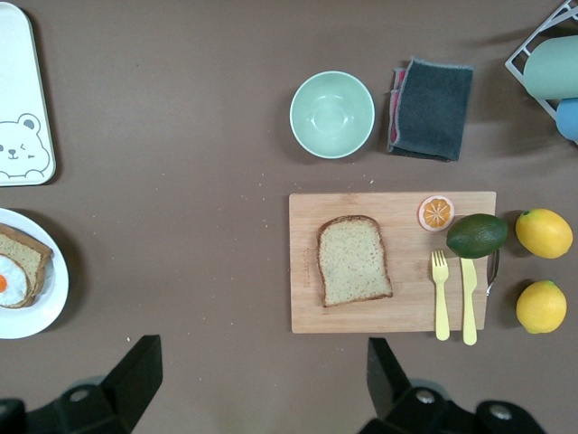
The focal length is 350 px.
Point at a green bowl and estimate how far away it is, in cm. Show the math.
Pixel: (331, 113)
Opposite edges: (332, 70), (332, 158)
Apparent size = 158 − 70 = 88 px
True size ≈ 12.1 cm
Depth = focal length × true size ÷ apparent size = 350 × 12.1 ÷ 88 = 48.1 cm
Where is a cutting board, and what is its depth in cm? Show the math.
Pixel: (404, 312)
Opposite edges: (392, 193), (394, 331)
Apparent size = √((394 − 392)² + (331 − 193)²) = 138 px
True size ≈ 23.6 cm
Depth = focal length × true size ÷ apparent size = 350 × 23.6 ÷ 138 = 59.9 cm
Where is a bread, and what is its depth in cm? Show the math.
Pixel: (352, 261)
Opposite edges: (344, 216), (358, 300)
Apparent size = √((358 − 344)² + (300 − 216)²) = 85 px
True size ≈ 14.2 cm
Depth = focal length × true size ÷ apparent size = 350 × 14.2 ÷ 85 = 58.5 cm
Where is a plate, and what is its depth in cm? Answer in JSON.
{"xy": [24, 321], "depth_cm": 59.1}
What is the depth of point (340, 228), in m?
0.546
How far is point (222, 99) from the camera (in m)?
0.541
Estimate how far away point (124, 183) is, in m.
0.567
